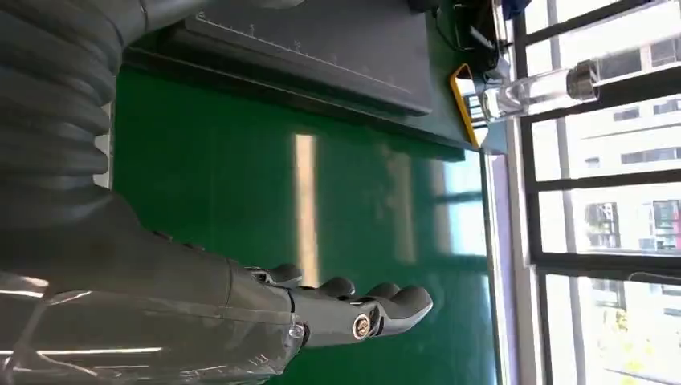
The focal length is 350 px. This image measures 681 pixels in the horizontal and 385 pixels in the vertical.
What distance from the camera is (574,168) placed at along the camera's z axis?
287.6 cm

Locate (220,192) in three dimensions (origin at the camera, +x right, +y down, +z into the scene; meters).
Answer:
(-0.125, -0.002, 0.359)

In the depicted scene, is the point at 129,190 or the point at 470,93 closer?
the point at 129,190

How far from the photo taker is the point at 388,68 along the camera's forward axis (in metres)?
0.453

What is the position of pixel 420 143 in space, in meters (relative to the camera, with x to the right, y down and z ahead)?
(0.147, -0.095, 0.647)

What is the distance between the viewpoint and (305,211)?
0.439 m

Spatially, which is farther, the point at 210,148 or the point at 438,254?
the point at 438,254

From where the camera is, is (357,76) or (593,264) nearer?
(357,76)

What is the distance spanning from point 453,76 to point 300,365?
55.2 cm

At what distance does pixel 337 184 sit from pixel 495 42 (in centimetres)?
45.2

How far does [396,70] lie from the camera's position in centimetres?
46.5

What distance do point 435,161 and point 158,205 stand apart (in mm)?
512

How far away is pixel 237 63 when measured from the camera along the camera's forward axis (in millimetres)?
312

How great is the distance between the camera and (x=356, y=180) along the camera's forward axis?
0.512m

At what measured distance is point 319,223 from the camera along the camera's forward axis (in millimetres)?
453

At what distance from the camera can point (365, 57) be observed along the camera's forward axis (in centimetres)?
42.1

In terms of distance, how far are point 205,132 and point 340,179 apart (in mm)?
197
